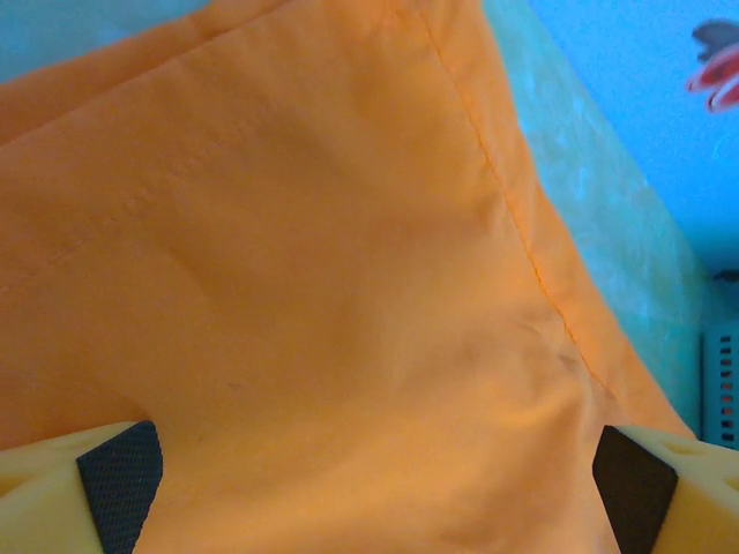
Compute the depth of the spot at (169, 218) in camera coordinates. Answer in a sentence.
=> The camera is 10.5 cm from the spot at (169, 218).
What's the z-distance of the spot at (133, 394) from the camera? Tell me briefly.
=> 9.7 cm from the camera.
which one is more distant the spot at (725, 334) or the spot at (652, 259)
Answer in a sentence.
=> The spot at (725, 334) is farther.
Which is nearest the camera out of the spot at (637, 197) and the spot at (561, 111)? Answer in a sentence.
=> I'd say the spot at (561, 111).
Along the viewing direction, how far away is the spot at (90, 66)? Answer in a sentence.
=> The depth is 10.0 cm.
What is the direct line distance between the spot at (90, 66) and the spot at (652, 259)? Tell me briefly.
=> Approximately 37.7 cm.
